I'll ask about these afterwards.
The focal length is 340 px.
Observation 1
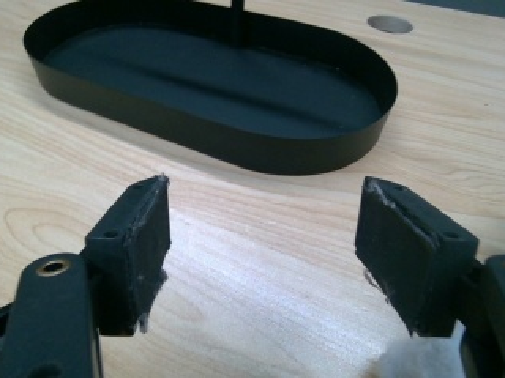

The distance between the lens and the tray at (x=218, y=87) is 274 mm.
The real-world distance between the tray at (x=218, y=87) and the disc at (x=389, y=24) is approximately 235 mm.
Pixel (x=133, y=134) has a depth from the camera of 232 mm.
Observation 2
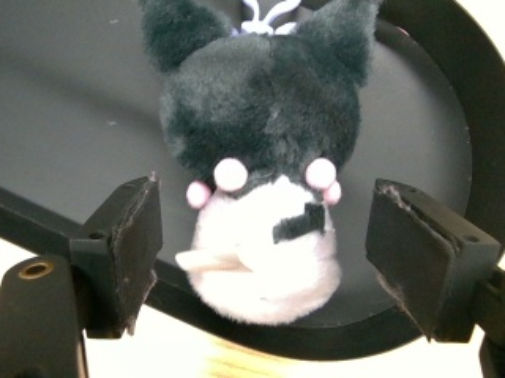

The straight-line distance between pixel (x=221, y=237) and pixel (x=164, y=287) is 58 mm.
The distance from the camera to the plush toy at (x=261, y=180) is 108 mm.
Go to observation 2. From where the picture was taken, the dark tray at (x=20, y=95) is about 155 mm away.
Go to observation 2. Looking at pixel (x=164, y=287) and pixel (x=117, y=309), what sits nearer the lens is pixel (x=117, y=309).
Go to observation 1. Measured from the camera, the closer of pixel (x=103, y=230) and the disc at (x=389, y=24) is pixel (x=103, y=230).
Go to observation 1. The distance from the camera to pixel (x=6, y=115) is 239 mm.
